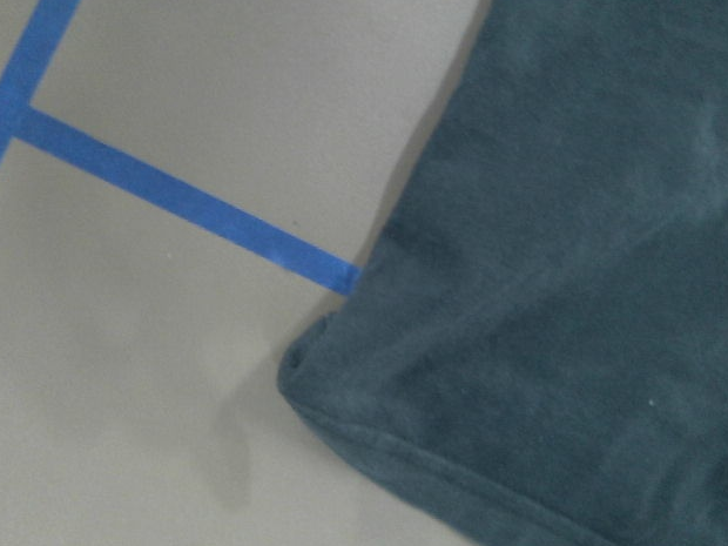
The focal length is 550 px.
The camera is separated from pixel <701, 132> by 18.1cm.
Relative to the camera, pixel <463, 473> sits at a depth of 17.6cm.
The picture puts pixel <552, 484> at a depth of 18.2cm.
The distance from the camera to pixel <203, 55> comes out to 16.5cm.
